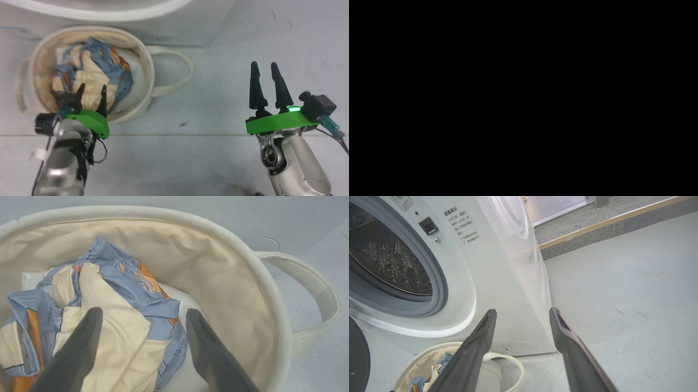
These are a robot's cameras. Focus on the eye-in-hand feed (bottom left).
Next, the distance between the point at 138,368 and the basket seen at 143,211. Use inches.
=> Around 6.8 in.
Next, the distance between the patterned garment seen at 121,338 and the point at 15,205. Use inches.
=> Around 7.7 in.
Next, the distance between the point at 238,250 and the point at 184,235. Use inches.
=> Around 2.6 in.
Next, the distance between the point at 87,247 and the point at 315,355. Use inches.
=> Around 17.1 in.
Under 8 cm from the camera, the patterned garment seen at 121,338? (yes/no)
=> No
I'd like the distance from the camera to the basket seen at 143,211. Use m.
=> It's roughly 0.241 m from the lens.
